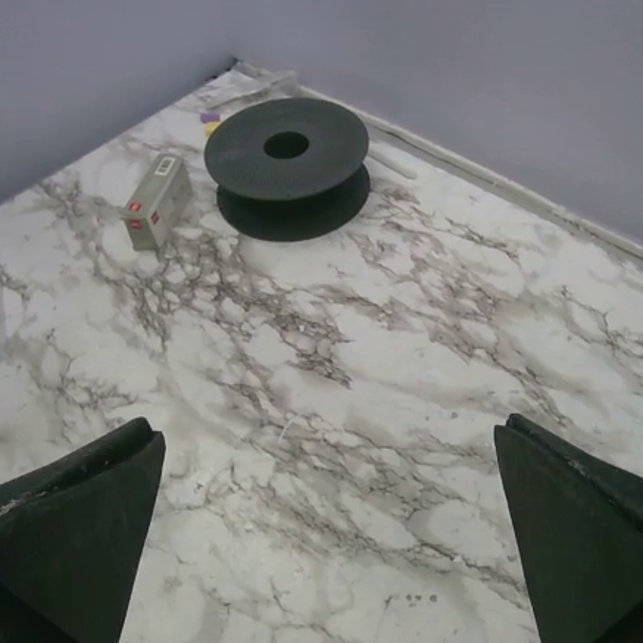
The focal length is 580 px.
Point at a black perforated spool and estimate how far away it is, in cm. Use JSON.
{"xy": [283, 158], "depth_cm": 71.7}
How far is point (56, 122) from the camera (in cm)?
81.6
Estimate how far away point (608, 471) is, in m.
0.101
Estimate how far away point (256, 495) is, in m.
0.514
